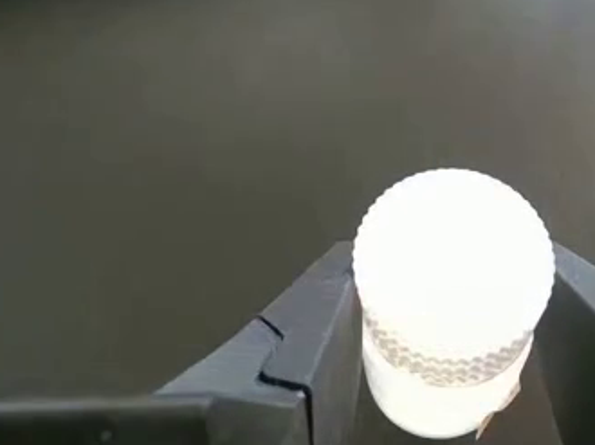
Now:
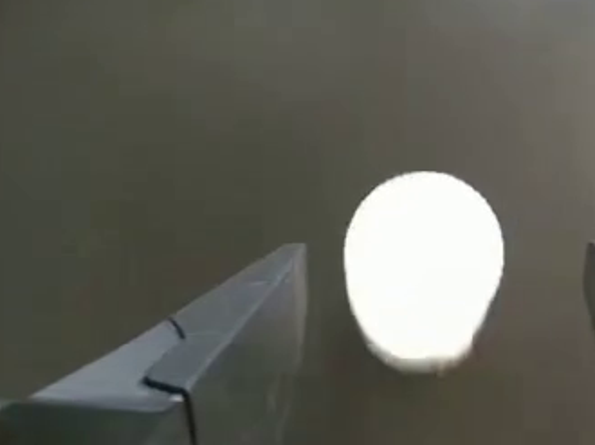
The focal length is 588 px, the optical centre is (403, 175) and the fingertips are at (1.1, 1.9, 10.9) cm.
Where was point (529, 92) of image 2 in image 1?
[553, 99]
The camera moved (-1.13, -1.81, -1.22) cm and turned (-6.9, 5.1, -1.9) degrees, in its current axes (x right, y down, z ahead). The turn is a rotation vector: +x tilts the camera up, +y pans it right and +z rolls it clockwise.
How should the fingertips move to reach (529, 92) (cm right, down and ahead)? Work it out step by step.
In image 1: (553, 99)
Lens distortion: small
Without the rotation = (553, 99) rotated by (6.9, -5.1, 1.9) degrees = (505, 32)
Parallax in y = 32 − 92 = -60 px
Pixels from centre = 32 − 175 = -143 px
Depth = (focal length × move down − pixels from centre × move ahead) / parallax = (588 × (-1.81) − (-143) × (-1.22)) / (-60) = (-1064.28 − 174.46) / (-60) = -1238.74 / (-60) = 20.6 cm
Right of the camera = (x − centre x) × depth / focal length = (529 − 403) × 20.6 / 588 = 4.4 cm
Down from the camera = (y − centre y) × depth / focal length = (92 − 175) × 20.6 / 588 = -2.9 cm
Offset = (right, down, depth) − fingertips = (4.4, -2.9, 20.6) − (1.1, 1.9, 10.9) = (3.3, -4.8, 9.7) cm
If I closed now, would that point be between the fingertips? no
